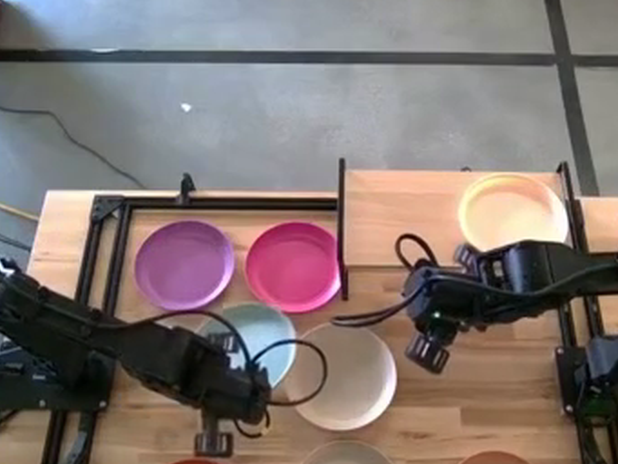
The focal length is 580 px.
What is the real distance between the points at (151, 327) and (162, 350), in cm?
3.1
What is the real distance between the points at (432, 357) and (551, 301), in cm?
19.2
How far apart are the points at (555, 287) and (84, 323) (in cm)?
52.0
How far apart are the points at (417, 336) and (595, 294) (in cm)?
22.1
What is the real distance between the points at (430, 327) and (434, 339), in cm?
2.1
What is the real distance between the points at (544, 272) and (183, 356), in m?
0.414
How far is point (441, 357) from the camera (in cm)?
76.3
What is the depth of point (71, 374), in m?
0.910
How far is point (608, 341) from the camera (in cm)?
89.7
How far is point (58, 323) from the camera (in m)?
0.647
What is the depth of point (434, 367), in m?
0.759
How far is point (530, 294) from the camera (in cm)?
60.8
